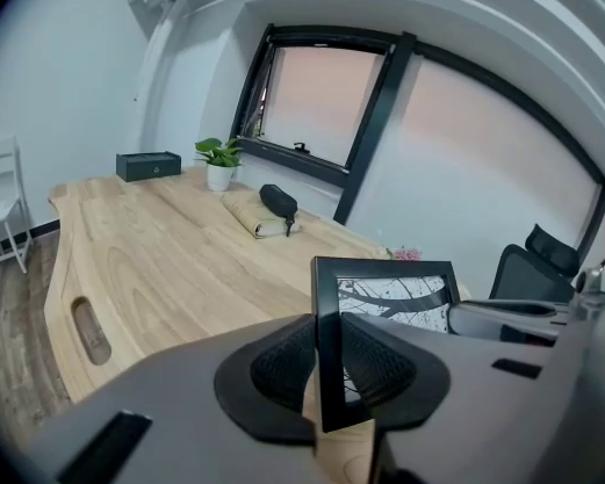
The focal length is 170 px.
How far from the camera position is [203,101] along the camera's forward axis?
2.587 ft

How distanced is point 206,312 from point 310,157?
3.181ft

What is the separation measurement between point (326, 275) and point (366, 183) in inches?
36.51

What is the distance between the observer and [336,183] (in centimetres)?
91.9

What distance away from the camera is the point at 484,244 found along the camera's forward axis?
27.03 inches

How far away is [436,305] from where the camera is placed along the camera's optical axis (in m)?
0.124

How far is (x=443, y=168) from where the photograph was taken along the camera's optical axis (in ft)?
2.269

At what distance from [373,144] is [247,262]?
791 mm

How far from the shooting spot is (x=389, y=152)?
79.6cm

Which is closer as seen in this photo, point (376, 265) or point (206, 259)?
point (376, 265)

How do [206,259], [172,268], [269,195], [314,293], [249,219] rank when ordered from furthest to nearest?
[269,195], [249,219], [206,259], [172,268], [314,293]

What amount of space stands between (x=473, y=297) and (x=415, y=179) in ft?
2.880

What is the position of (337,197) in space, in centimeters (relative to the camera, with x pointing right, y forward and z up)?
(20.0, 98.3, 25.8)

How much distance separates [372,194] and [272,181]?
65.4 centimetres

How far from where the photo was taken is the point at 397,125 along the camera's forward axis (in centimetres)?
72.7

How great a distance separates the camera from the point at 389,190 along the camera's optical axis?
865mm

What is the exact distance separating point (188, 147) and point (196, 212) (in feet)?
2.664

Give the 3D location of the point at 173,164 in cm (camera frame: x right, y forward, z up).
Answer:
(-54.9, 62.7, 31.4)

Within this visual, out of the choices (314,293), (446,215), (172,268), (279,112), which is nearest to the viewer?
(314,293)

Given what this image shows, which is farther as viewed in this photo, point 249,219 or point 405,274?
point 249,219

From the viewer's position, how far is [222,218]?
466mm

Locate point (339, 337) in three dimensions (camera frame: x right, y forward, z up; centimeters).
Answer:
(2.4, 10.9, -6.5)

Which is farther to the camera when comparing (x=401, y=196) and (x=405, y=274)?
(x=401, y=196)
